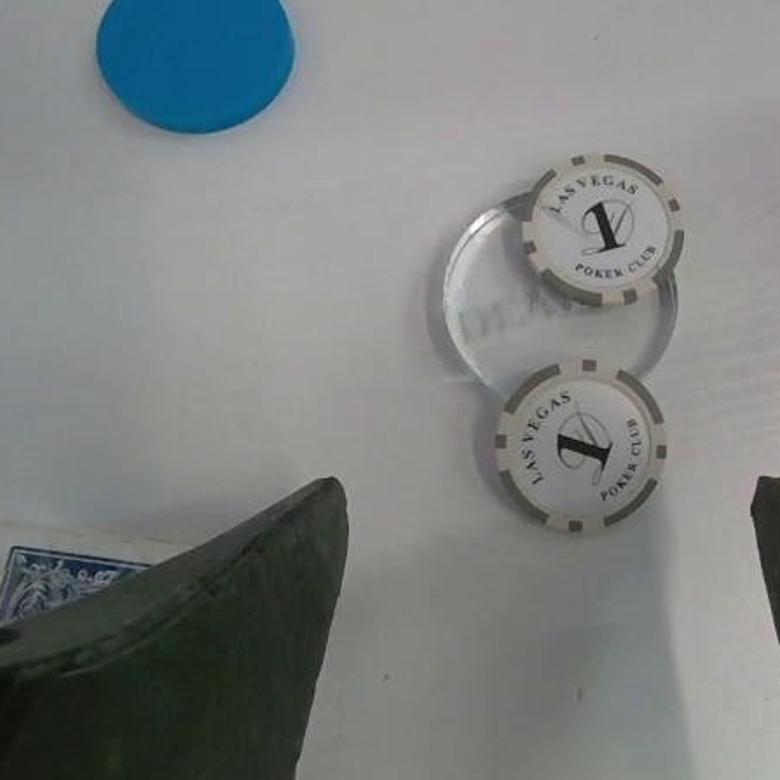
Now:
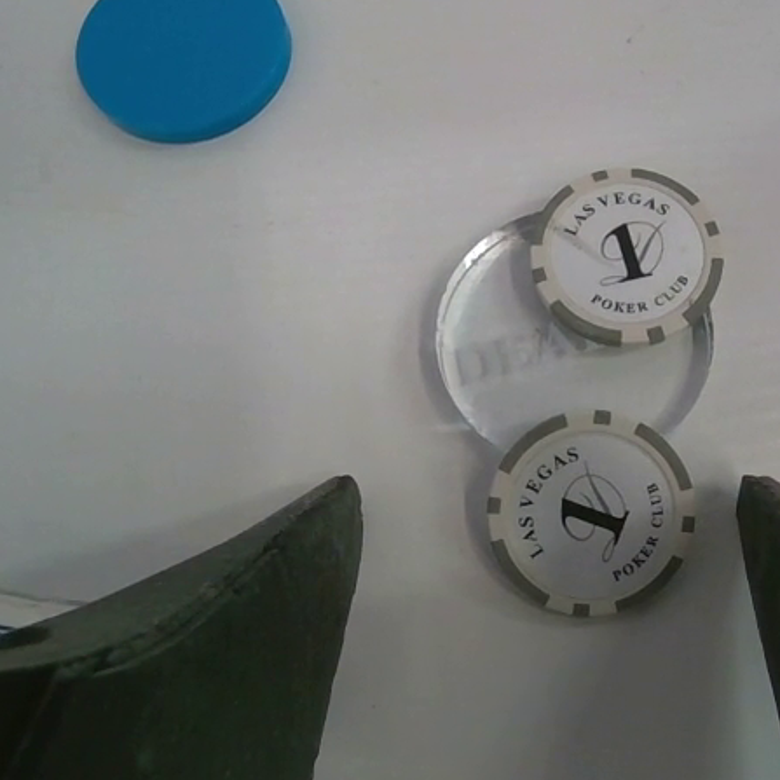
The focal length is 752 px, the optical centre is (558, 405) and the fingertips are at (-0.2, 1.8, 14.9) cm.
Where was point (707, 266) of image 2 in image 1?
[671, 237]
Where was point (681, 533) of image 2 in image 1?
[655, 459]
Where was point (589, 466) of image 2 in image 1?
[579, 406]
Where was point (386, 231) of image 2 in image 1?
[391, 210]
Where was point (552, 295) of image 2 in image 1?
[542, 265]
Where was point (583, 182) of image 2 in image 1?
[564, 166]
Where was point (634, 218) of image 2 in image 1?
[608, 198]
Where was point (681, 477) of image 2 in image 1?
[655, 413]
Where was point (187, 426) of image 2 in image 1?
[226, 386]
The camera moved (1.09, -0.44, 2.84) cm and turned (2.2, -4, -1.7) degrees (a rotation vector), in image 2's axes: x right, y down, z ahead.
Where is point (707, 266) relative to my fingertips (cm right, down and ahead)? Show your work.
In image 1: (671, 237)
Lens distortion: small
With the camera's turn undone = (671, 237) rotated by (-2.2, 4, 1.7) degrees = (729, 269)
Shift in x = 729 − 707 = 22 px
Pixels from centre = 729 − 558 = 171 px
Depth = (focal length × move right − pixels from centre × move ahead) ÷ shift = (752 × 1.09 − 171 × 2.84) ÷ 22 = (819.68 − 485.64) ÷ 22 = 334.04 ÷ 22 = 15.2 cm
Right of the camera = (x − centre x) × depth ÷ focal length = (707 − 558) × 15.2 ÷ 752 = 3.0 cm
Down from the camera = (y − centre y) × depth ÷ focal length = (266 − 405) × 15.2 ÷ 752 = -2.8 cm
From the fingertips = (right, down, depth) − fingertips = (3.0, -2.8, 15.2) − (-0.2, 1.8, 14.9) = (3.2, -4.6, 0.3) cm
Between the fingers? no
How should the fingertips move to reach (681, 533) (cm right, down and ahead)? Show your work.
In image 1: (655, 459)
Lens distortion: small
With the camera's turn undone = (655, 459) rotated by (-2.2, 4, 1.7) degrees = (707, 493)
Shift in y = 493 − 533 = -40 px
Pixels from centre = 493 − 405 = 88 px
Depth = (focal length × move down − pixels from centre × move ahead) ÷ shift = (752 × (-0.44) − 88 × 2.84) ÷ (-40) = (-330.88 − 249.92) ÷ (-40) = -580.8 ÷ (-40) = 14.5 cm
Right of the camera = (x − centre x) × depth ÷ focal length = (681 − 558) × 14.5 ÷ 752 = 2.4 cm
Down from the camera = (y − centre y) × depth ÷ focal length = (533 − 405) × 14.5 ÷ 752 = 2.5 cm
From the fingertips = (right, down, depth) − fingertips = (2.4, 2.5, 14.5) − (-0.2, 1.8, 14.9) = (2.6, 0.7, -0.4) cm
Between the fingers? maybe
